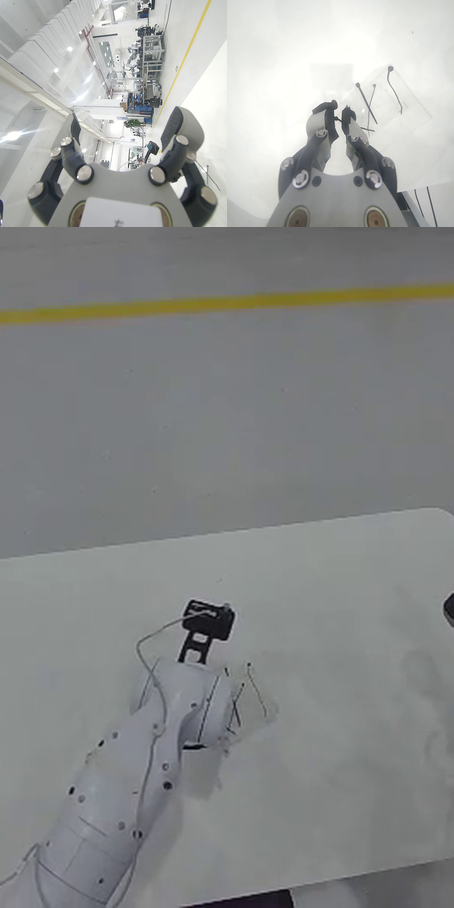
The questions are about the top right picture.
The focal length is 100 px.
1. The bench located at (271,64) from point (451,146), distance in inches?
14.4 in
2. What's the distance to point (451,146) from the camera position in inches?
7.6 in
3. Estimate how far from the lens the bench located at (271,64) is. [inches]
6.0 in
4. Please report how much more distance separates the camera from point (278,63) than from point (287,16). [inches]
0.9 in
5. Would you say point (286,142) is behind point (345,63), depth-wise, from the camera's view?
yep
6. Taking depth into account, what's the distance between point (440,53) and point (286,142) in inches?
12.3 in
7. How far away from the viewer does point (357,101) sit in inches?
6.6 in
